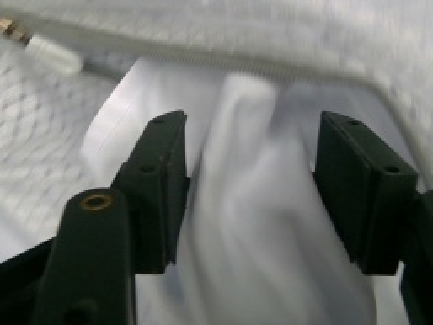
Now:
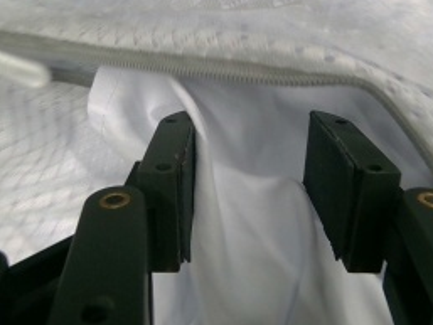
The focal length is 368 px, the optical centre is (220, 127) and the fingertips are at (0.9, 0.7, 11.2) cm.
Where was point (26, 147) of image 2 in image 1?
[59, 125]
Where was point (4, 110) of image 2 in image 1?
[43, 89]
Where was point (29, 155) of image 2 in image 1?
[62, 132]
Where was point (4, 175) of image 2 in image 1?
[37, 147]
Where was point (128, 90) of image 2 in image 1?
[157, 82]
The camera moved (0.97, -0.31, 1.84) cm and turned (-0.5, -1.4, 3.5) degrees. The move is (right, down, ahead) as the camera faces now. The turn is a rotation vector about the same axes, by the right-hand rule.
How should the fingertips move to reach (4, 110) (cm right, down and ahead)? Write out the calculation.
In image 1: (43, 89)
Lens distortion: small
Corrected for the turn = (43, 89) rotated by (0.5, 1.4, -3.5) degrees = (52, 97)
Disparity in x = 52 - 4 = 48 px
Pixels from centre = 52 - 220 = -168 px
Depth = (focal length * move right - pixels from centre * move ahead) / disparity = (368 * 0.97 - (-168) * 1.84) / 48 = (356.96 - (-309.12)) / 48 = 666.08 / 48 = 13.9 cm
Right of the camera = (x - centre x) * depth / focal length = (4 - 220) * 13.9 / 368 = -8.2 cm
Down from the camera = (y - centre y) * depth / focal length = (110 - 127) * 13.9 / 368 = -0.6 cm
From the fingertips = (right, down, depth) - fingertips = (-8.2, -0.6, 13.9) - (0.9, 0.7, 11.2) = (-9.1, -1.3, 2.7) cm
If I closed now, would that point be between the fingertips? no
